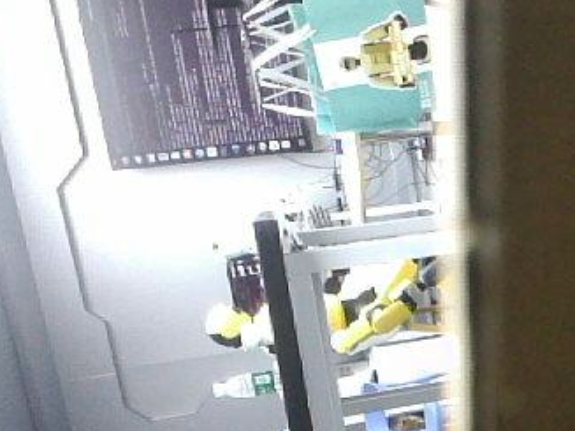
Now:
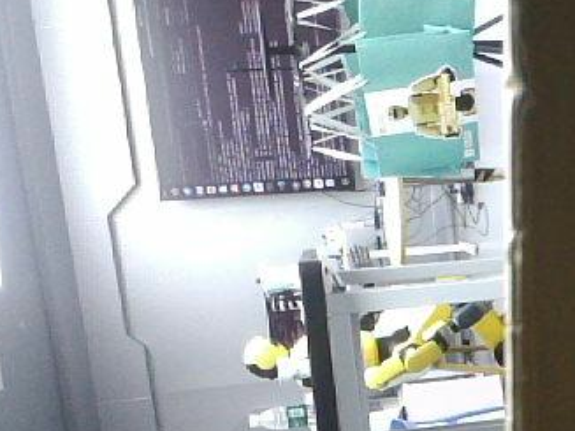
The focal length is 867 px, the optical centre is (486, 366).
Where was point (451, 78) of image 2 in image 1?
[402, 25]
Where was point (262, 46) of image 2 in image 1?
[205, 4]
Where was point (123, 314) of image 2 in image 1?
[81, 288]
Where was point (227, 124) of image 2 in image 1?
[175, 87]
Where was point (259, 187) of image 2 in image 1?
[212, 152]
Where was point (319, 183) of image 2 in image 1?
[274, 145]
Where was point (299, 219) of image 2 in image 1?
[257, 183]
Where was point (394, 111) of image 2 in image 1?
[346, 62]
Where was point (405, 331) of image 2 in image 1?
[371, 292]
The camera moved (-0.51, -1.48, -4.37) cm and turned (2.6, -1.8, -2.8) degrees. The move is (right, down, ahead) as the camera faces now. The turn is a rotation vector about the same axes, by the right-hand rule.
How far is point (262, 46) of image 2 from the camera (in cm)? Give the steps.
Same point in image 1: (205, 4)
Lens distortion: small
Corrected for the turn = (205, 4) rotated by (-2.6, 1.8, 2.8) degrees = (256, 40)
Parallax in x = 256 - 262 = -6 px, too small to triangulate
Depth ≈ 483.1 cm
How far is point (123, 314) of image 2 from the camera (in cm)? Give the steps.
Same point in image 1: (81, 288)
Lens distortion: small
Corrected for the turn = (81, 288) rotated by (-2.6, 1.8, 2.8) degrees = (118, 310)
Parallax in x = 118 - 123 = -5 px, too small to triangulate
Depth ≈ 498.0 cm
